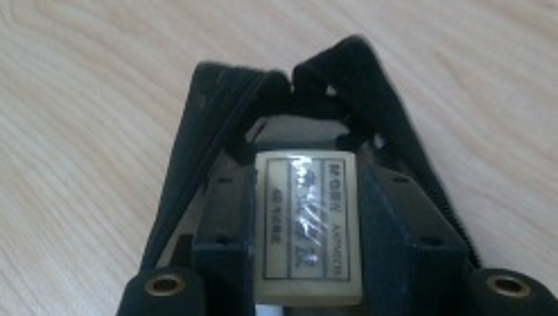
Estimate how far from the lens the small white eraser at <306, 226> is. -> Approx. 99 mm.
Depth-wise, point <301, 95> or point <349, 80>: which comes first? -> Point <349, 80>.
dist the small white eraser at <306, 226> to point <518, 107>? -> Approx. 161 mm.
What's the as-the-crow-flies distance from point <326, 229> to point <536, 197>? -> Approx. 137 mm.
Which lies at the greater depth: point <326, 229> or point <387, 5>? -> Point <387, 5>.
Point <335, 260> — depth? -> Approx. 96 mm.
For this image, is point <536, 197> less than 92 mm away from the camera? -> No.
